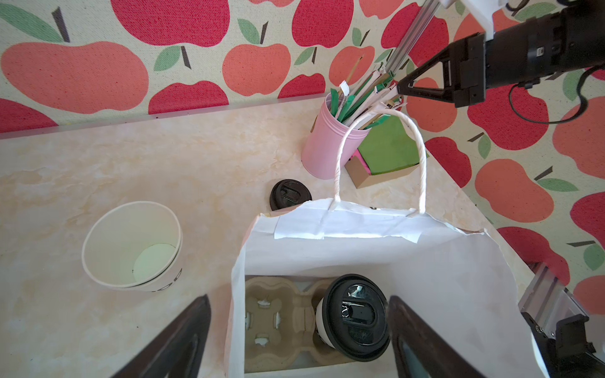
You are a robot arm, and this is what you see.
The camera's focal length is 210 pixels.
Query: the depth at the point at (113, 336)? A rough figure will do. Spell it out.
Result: Two hundred seventy-eight millimetres.
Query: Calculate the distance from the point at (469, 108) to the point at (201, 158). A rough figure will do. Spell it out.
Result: Seven hundred seventy-four millimetres.
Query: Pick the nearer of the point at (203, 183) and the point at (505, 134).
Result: The point at (203, 183).
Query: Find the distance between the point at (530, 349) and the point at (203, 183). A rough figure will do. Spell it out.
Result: Four hundred sixty-one millimetres.
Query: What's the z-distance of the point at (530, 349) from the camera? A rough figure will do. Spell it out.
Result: One hundred fifty-three millimetres.
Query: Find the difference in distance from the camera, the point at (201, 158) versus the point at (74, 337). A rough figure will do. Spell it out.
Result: One hundred eighty millimetres.
